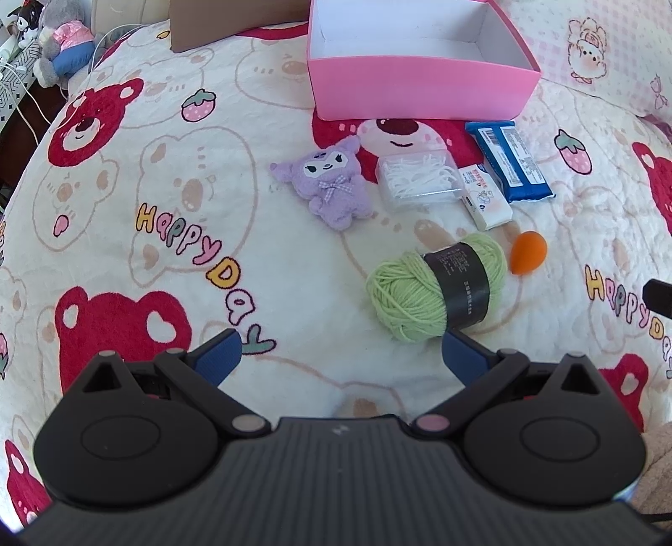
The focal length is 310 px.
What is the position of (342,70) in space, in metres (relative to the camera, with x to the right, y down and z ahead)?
(0.003, -0.207, 0.299)

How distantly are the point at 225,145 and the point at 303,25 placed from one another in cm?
30.2

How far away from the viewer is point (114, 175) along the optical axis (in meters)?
0.377

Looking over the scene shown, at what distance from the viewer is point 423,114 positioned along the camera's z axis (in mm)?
370

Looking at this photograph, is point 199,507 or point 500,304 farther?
point 500,304

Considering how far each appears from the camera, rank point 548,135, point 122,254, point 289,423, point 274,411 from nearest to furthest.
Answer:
1. point 289,423
2. point 274,411
3. point 122,254
4. point 548,135

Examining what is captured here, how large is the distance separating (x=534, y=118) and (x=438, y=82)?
0.627 ft

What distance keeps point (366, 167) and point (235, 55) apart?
346 mm

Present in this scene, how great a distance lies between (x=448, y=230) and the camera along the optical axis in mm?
326

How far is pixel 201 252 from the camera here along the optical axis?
0.325 m

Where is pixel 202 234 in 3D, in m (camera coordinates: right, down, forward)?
(-0.157, -0.029, 0.336)

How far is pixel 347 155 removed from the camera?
0.333 metres

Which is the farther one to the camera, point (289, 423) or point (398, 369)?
point (398, 369)

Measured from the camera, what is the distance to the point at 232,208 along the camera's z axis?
1.138ft

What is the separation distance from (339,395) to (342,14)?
0.526 m

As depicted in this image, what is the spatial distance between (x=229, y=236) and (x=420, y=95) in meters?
0.280

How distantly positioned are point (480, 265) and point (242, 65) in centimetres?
47.8

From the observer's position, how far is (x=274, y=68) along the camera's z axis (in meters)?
0.432

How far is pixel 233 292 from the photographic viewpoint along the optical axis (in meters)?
0.307

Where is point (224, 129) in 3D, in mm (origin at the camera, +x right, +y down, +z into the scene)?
(-160, -182, 393)

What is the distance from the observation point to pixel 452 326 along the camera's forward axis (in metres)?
0.236

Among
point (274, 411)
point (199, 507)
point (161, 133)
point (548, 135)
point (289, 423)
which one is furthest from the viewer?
point (161, 133)

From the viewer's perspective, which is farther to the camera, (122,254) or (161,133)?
(161,133)
